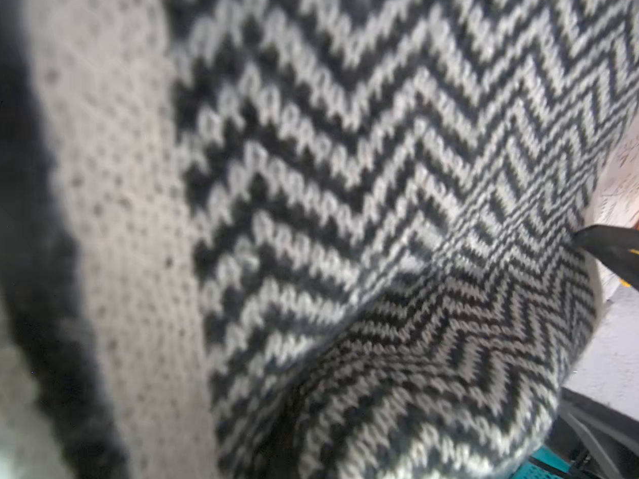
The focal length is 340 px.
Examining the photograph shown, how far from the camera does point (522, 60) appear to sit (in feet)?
0.299

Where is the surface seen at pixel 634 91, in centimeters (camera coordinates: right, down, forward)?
(13.0, -5.7, 14.2)

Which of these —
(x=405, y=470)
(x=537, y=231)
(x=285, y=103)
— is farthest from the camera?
(x=537, y=231)

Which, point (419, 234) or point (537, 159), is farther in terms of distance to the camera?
point (537, 159)

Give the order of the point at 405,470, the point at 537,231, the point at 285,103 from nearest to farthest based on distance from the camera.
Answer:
the point at 285,103 < the point at 405,470 < the point at 537,231

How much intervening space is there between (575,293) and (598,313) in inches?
0.87

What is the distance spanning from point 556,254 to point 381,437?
0.465 feet

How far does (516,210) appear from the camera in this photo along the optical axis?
0.129 metres

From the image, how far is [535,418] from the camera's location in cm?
10.6

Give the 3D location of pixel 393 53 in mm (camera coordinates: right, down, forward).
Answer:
(14, -33, 66)

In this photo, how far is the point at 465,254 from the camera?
0.410ft

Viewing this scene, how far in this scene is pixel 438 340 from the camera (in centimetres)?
11.3

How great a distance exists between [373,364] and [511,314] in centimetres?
7.2

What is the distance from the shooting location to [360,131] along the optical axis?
69 mm

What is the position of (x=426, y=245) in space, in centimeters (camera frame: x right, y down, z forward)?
(3.2, 0.2, 10.3)

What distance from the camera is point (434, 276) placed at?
0.399 feet

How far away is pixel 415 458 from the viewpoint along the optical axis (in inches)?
3.23

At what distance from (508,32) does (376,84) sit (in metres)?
0.042

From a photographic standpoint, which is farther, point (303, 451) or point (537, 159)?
point (537, 159)

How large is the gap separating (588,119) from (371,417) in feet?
0.423

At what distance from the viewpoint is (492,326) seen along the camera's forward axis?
126 mm

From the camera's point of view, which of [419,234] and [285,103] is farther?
[419,234]
